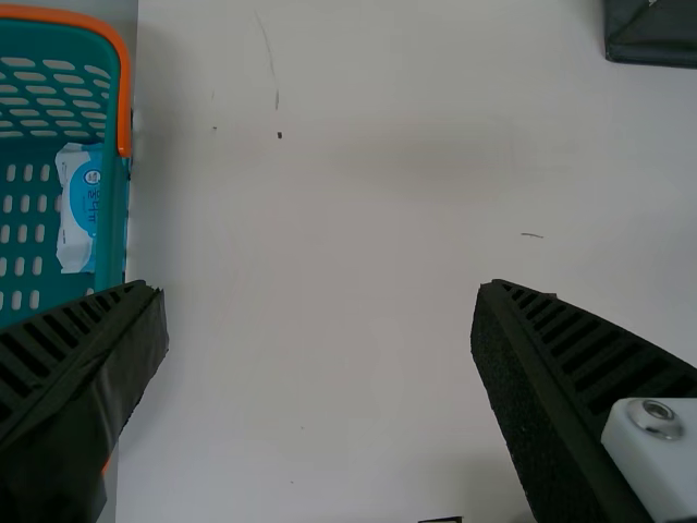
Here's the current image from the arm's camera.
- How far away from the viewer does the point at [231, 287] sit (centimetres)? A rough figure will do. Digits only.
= 36
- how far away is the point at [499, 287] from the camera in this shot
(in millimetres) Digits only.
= 107
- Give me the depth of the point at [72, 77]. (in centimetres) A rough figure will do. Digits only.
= 39
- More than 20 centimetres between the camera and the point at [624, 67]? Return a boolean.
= true
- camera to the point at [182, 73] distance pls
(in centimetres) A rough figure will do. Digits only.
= 39
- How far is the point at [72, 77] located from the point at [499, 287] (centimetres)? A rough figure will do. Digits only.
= 44
